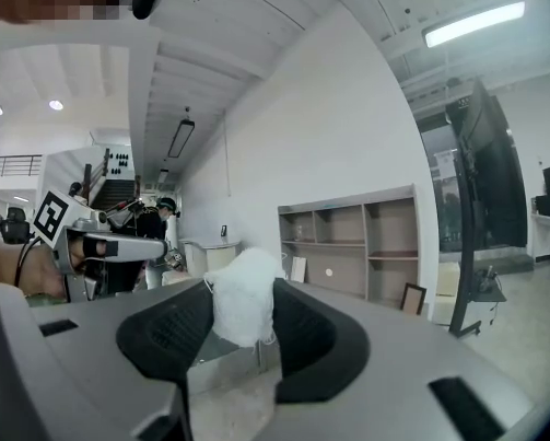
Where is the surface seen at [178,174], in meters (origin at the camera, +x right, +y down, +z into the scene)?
(-2.934, -1.375, 4.380)

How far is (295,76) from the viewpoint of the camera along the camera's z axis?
1142 millimetres

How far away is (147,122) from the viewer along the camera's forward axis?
1851 millimetres

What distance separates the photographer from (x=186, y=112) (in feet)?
6.298

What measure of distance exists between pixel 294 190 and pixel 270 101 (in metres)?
0.969

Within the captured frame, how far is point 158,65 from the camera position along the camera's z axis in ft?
3.287

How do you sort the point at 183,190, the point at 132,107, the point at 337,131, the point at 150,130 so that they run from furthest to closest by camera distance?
the point at 183,190
the point at 150,130
the point at 132,107
the point at 337,131

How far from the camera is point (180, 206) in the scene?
4484mm

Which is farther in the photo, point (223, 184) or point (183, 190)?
point (183, 190)

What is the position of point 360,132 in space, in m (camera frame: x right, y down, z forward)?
(0.538, -0.513, 0.890)

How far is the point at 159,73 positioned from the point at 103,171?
5512 millimetres

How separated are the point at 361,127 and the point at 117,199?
575.6 centimetres

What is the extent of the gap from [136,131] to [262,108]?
2.077 m

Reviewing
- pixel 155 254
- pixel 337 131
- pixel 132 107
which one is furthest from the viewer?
pixel 132 107

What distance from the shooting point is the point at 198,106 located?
187.8 centimetres

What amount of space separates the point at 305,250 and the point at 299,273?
19.0 centimetres

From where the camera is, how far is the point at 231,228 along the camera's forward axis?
2.160 m

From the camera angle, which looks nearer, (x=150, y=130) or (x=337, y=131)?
(x=337, y=131)

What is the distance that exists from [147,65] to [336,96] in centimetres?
174.2

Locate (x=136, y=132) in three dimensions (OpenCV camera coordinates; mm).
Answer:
(-2167, -1349, 1815)

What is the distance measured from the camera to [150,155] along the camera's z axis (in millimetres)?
2952

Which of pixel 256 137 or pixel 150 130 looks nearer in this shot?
pixel 256 137

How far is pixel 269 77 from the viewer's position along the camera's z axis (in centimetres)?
136.9
